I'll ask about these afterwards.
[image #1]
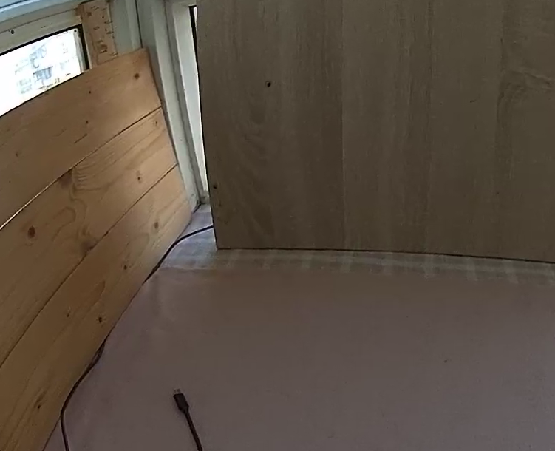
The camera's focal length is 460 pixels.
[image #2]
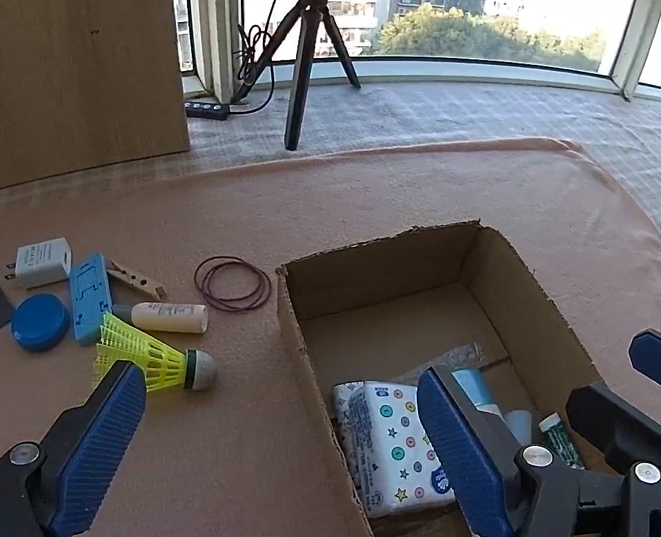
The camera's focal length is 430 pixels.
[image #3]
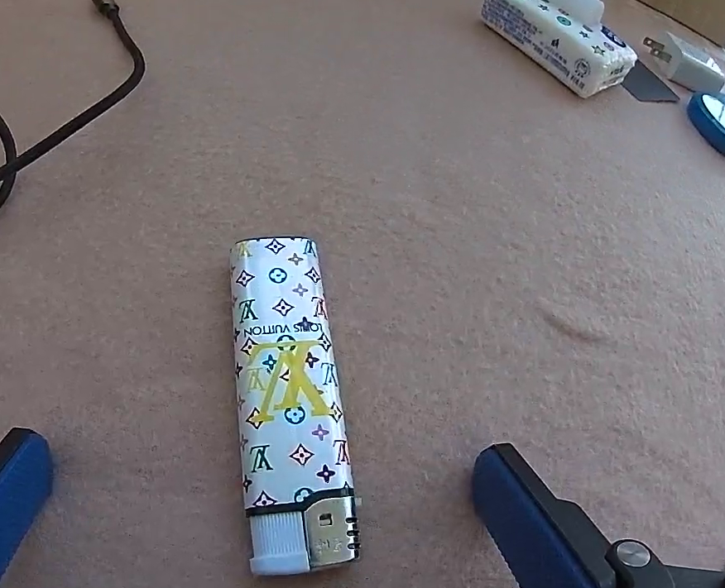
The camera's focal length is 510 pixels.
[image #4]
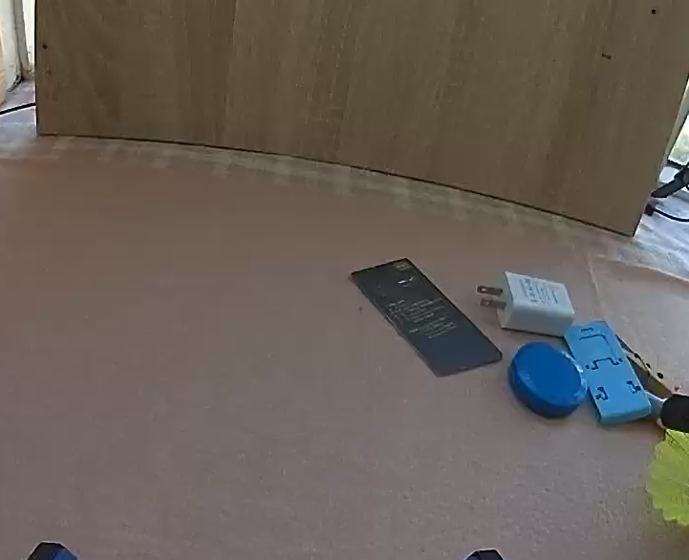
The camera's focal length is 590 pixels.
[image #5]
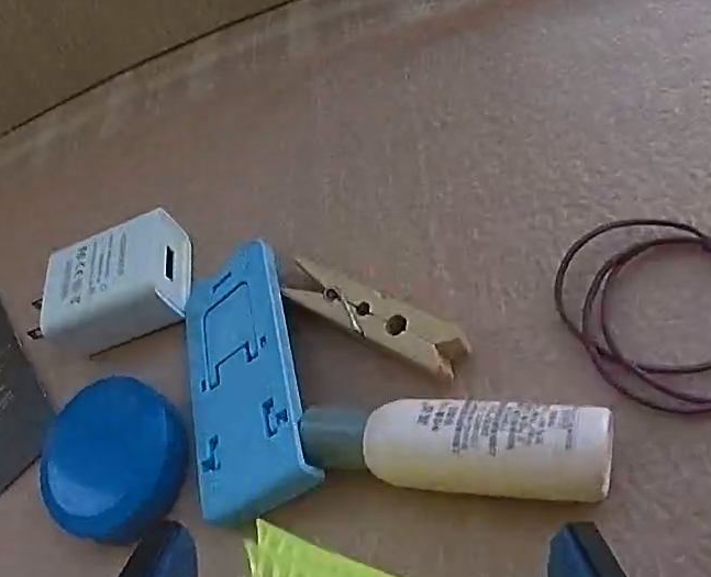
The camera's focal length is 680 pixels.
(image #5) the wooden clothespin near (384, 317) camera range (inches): 7
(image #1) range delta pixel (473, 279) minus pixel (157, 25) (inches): -4
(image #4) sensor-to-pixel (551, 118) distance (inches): 18
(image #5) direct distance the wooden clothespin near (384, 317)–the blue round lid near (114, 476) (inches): 3
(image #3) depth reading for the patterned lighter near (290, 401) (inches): 4
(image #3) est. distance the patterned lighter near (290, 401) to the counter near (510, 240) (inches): 4
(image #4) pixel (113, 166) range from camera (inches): 17
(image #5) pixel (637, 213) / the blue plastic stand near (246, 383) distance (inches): 5
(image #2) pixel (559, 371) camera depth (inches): 10
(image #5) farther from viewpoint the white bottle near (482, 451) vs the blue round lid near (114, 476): blue round lid
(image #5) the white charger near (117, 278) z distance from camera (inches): 8
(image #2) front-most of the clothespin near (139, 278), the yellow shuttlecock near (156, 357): yellow shuttlecock
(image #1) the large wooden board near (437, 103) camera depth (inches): 18
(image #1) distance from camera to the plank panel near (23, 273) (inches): 15
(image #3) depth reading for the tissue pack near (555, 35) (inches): 8
